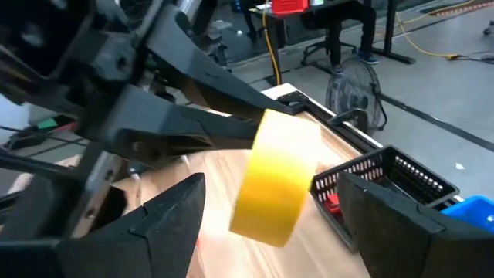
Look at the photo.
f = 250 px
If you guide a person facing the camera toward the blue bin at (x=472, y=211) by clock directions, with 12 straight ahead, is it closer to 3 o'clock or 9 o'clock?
9 o'clock

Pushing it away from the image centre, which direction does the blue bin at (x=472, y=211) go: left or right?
Right

